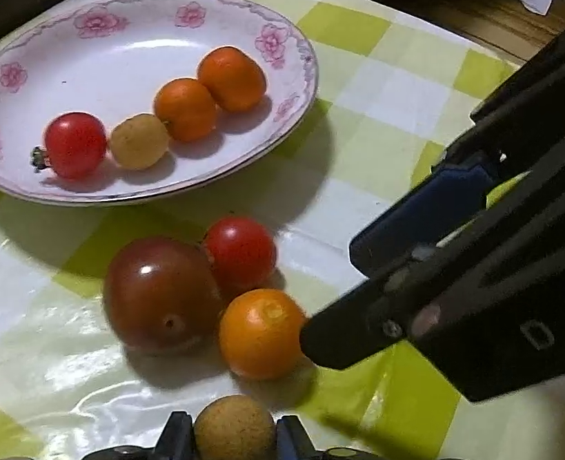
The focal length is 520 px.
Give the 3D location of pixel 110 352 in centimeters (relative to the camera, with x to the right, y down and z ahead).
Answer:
(-6.3, 4.4, 17.7)

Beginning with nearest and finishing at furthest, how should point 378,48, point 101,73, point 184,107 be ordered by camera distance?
point 184,107 < point 101,73 < point 378,48

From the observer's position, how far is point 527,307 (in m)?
0.074

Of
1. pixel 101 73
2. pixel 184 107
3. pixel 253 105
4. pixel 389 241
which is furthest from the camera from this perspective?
pixel 101 73

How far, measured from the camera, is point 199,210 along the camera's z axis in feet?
0.742

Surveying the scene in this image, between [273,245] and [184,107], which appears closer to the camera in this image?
[273,245]

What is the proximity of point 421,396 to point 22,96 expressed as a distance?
0.251 m

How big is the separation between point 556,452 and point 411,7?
99.4 cm

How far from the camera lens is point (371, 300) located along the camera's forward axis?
12.4 cm

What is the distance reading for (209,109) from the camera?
0.232 metres

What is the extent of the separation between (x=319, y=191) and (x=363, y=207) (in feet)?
0.071

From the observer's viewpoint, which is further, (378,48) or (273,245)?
(378,48)

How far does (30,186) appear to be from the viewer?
0.201 m

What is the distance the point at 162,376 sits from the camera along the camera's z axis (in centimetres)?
17.3

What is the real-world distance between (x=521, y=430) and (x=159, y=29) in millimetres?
288

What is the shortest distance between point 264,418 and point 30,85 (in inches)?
9.06

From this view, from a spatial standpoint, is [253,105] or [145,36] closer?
[253,105]

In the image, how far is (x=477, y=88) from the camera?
298 mm

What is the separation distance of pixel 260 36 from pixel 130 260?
17.1 centimetres

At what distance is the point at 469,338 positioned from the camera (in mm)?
84

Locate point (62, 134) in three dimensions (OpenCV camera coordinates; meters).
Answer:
(-0.096, -0.045, 0.211)

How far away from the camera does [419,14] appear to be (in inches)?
37.91

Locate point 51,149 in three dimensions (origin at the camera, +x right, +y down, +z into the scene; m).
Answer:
(-0.102, -0.039, 0.212)
